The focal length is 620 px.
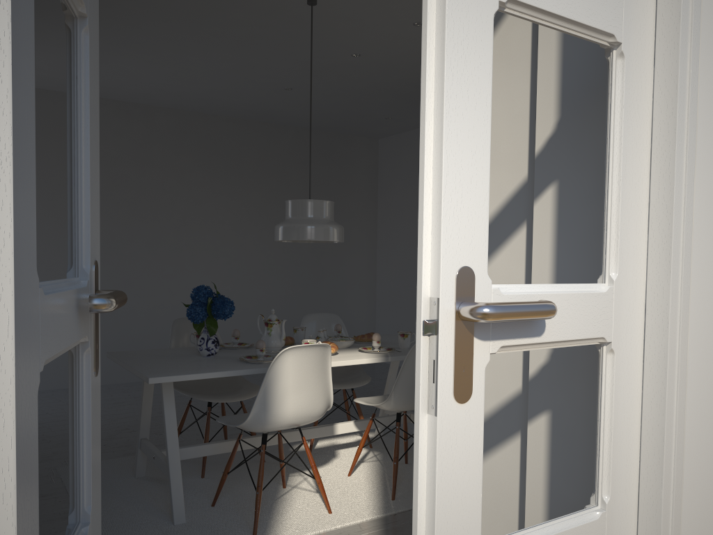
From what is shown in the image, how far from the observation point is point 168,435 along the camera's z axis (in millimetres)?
2726

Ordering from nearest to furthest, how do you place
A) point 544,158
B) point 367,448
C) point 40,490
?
point 544,158 → point 40,490 → point 367,448

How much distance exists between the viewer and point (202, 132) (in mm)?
6002

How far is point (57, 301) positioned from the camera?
87cm

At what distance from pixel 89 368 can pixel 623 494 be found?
1.06m

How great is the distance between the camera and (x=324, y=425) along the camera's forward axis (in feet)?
11.3

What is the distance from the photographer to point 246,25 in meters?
3.75

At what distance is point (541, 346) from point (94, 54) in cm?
97

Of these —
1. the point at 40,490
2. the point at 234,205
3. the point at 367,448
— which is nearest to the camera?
the point at 40,490

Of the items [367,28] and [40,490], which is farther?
[367,28]

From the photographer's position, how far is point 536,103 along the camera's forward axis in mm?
1610

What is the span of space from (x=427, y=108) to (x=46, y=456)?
345 centimetres

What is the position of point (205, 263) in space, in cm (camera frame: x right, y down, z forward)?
(-148, -28, 608)

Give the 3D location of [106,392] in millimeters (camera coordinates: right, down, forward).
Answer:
(-2147, 865, 5293)

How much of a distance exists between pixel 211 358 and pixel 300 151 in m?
4.01

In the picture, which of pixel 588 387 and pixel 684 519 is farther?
pixel 588 387

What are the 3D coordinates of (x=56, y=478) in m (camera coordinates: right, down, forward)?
(-1.56, 0.97, 3.21)

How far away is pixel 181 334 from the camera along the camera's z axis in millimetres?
3582

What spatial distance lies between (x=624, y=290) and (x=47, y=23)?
3877mm

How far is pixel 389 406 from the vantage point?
2.99m

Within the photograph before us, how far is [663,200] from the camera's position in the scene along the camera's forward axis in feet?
3.98

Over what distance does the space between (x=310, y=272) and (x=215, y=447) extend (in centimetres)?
379

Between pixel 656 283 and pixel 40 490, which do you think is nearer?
pixel 656 283
